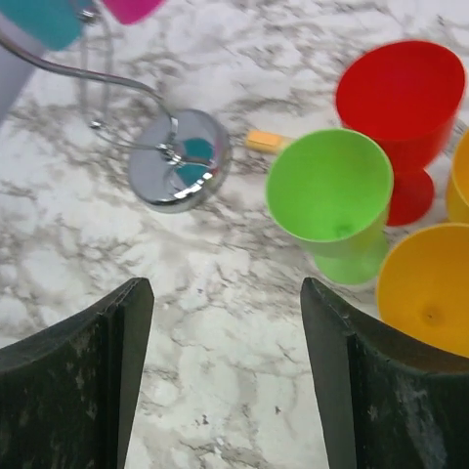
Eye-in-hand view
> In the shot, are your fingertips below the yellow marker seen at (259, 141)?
yes
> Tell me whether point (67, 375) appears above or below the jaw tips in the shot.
below
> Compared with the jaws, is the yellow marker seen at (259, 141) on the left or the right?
right
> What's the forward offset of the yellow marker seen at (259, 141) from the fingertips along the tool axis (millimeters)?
307
